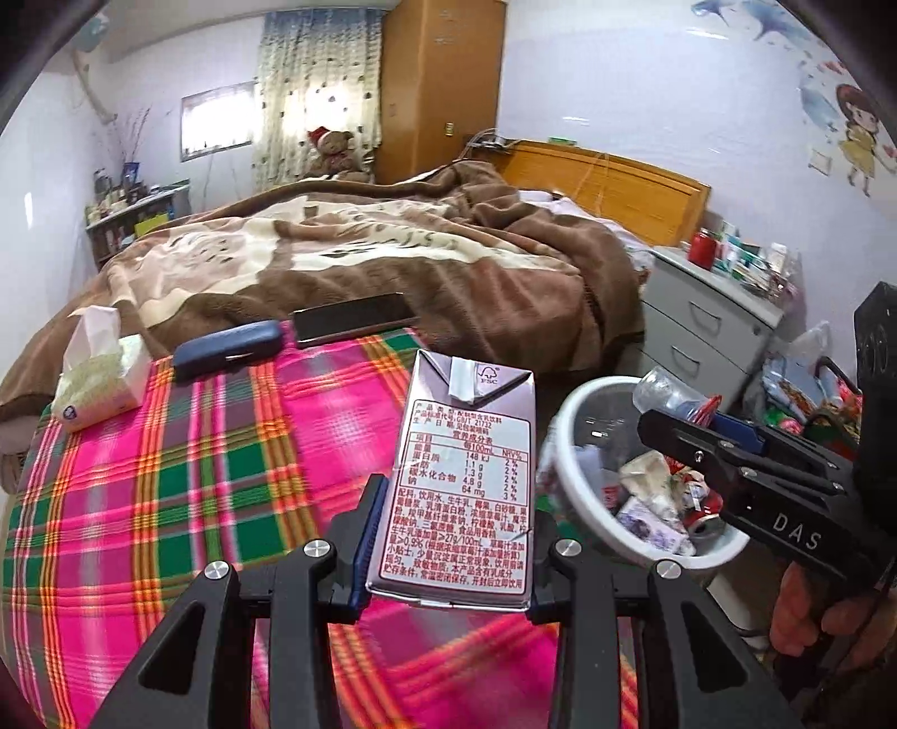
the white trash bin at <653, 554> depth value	20 cm
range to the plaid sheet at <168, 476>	22 cm
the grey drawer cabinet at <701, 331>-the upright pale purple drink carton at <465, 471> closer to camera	the upright pale purple drink carton
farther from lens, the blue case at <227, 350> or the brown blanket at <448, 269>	the brown blanket
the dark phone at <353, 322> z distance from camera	40 cm
